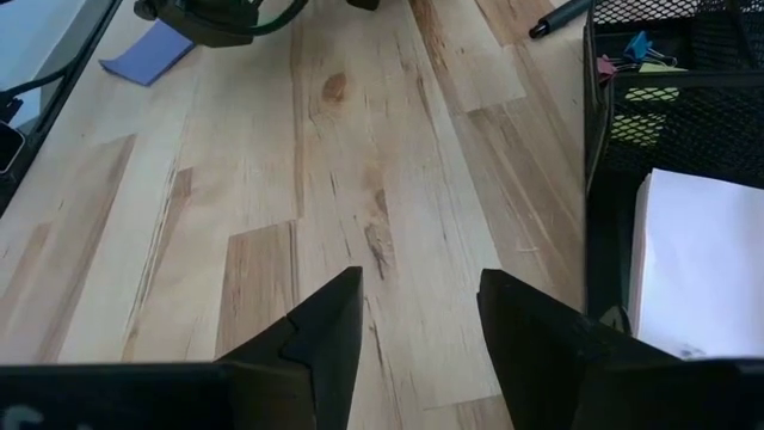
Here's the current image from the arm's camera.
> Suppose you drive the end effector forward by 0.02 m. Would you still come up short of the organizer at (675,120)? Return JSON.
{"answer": true}
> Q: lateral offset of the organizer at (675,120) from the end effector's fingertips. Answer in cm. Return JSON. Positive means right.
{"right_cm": 9.1}
